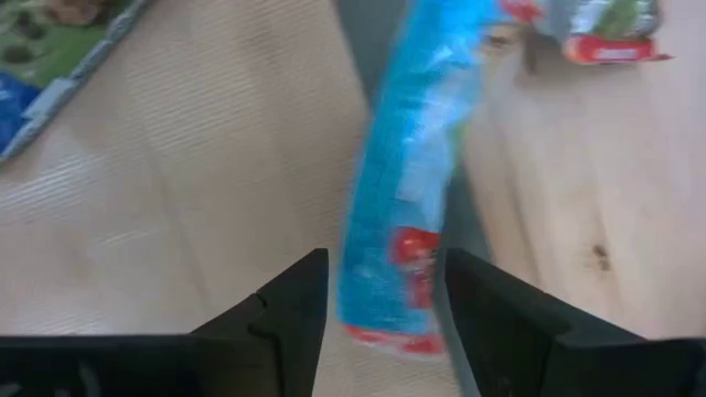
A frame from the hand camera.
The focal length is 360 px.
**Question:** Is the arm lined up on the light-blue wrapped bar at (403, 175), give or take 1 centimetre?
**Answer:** no

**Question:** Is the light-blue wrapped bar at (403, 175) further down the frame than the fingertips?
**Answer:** no

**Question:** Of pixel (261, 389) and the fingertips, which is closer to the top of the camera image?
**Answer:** the fingertips

